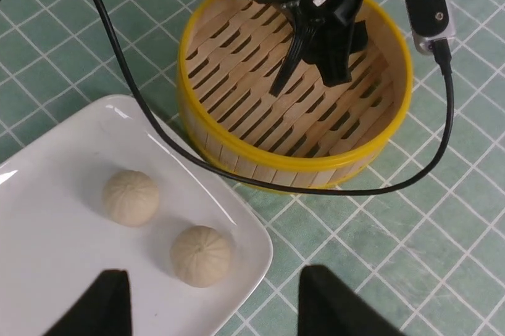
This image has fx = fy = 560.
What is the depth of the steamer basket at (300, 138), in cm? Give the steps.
True size ≈ 21.7 cm
Opposite edges: (177, 87), (410, 95)
Size in the image = √((410 - 177)² + (95 - 87)²) = 233 px
Depth = focal length · true size / size in the image = 560 · 21.7 / 233 = 52.2 cm
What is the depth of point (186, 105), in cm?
52.4
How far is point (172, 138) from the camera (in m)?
0.546
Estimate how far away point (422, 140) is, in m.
0.578
